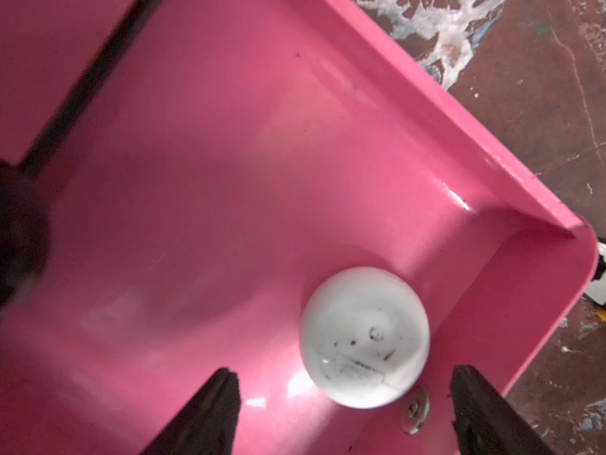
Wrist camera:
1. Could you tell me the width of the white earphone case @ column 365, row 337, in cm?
Around 4.7 centimetres.
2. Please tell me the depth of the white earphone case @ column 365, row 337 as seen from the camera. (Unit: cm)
Around 11.1 centimetres.
